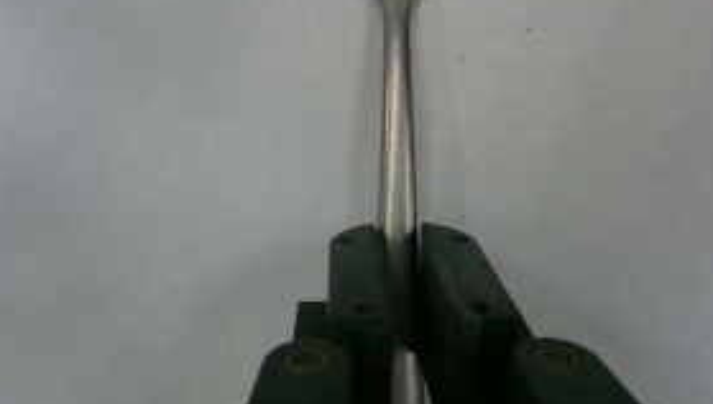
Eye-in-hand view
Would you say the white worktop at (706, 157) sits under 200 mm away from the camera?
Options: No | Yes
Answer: Yes
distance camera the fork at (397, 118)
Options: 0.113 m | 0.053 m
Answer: 0.113 m
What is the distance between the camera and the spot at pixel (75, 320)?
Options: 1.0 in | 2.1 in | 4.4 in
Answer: 4.4 in
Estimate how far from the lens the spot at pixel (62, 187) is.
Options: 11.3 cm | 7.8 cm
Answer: 11.3 cm
